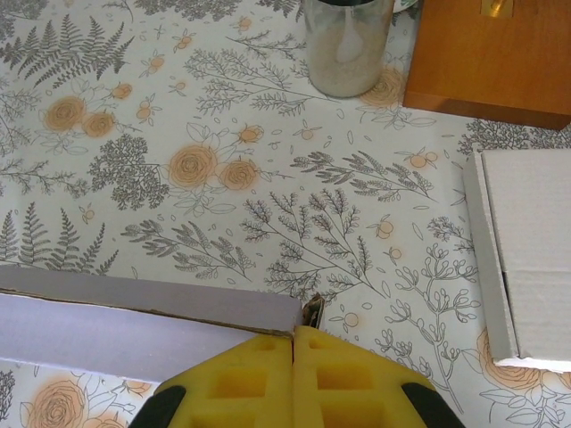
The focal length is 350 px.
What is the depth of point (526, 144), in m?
0.261
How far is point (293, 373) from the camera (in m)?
0.067
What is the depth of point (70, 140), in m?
0.313
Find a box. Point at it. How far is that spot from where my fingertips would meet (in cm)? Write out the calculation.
Where the fingertips would meet: at (292, 346), depth ≈ 9.3 cm
Box: at (518, 189), depth ≈ 21.6 cm
Forward = object depth − fingertip depth = 21.6 − 9.3 = 12.3 cm
Right of the fingertips ≈ 14.3 cm
Down from the fingertips ≈ -5.1 cm
Total distance = √(forward² + right² + down²) = √(12.3² + 14.3² + (-5.1)²) = 19.5 cm
